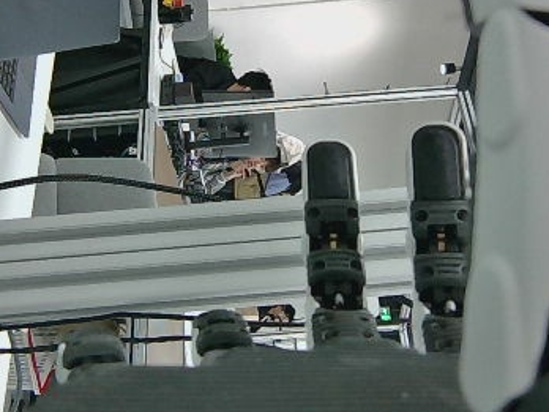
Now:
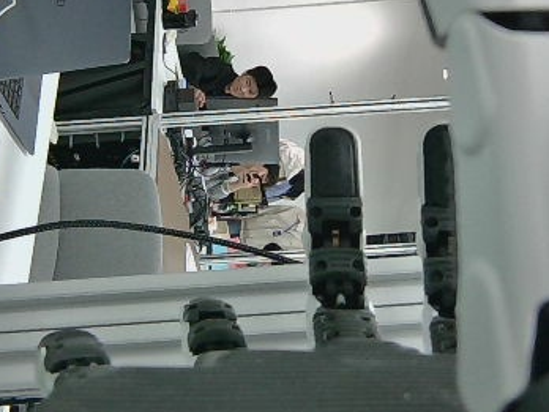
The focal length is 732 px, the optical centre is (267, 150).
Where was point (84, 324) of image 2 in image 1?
[65, 254]
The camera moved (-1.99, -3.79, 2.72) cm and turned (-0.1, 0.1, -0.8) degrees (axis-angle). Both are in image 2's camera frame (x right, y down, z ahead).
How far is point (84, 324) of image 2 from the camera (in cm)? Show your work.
Match in image 1: (65, 254)
Lens distortion: small
Without the rotation = (65, 254) rotated by (0.1, -0.1, 0.8) degrees = (62, 250)
Shift in y = 250 − 324 = -74 px
Pixels from centre = 250 − 150 = 100 px
Depth = (focal length × move down − pixels from centre × move ahead) ÷ shift = (732 × (-3.79) − 100 × 2.72) ÷ (-74) = (-2774.28 − 272) ÷ (-74) = -3046.28 ÷ (-74) = 41.2 cm
